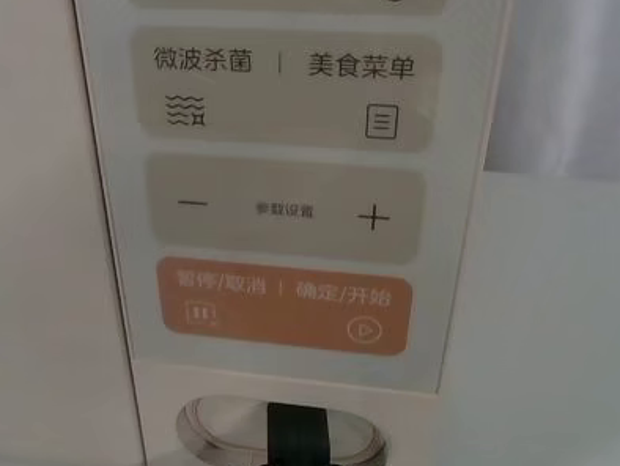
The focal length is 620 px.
**Question:** Estimate the extra distance from the camera to the surface at (x=546, y=406) compared with the surface at (x=199, y=140).
1: 11.7 centimetres 2: 5.5 centimetres 3: 24.6 centimetres
**Answer:** 1

**Question:** Let me know the depth of the surface at (x=617, y=92).
1: 14.8 centimetres 2: 25.7 centimetres 3: 44.5 centimetres 4: 8.6 centimetres
**Answer:** 3

**Question:** what depth is the surface at (x=249, y=107) at
1: 11.9 centimetres 2: 24.1 centimetres 3: 48.9 centimetres
**Answer:** 1

**Question:** From where this photo was taken, how far away is the surface at (x=307, y=260)?
1: 13.7 centimetres 2: 20.9 centimetres 3: 31.9 centimetres 4: 48.7 centimetres
**Answer:** 1

**Question:** How far back from the lens is the surface at (x=537, y=432)?
1: 15.9 centimetres 2: 11.0 centimetres 3: 33.4 centimetres 4: 23.1 centimetres
**Answer:** 4

**Question:** Compute the norm of the vector from the surface at (x=307, y=260) to the surface at (x=537, y=432).
1: 14.0 centimetres 2: 26.7 centimetres
**Answer:** 1

**Question:** Let me know whether the surface at (x=274, y=378) is farther from the camera than 8 centimetres.
1: No 2: Yes
**Answer:** 2

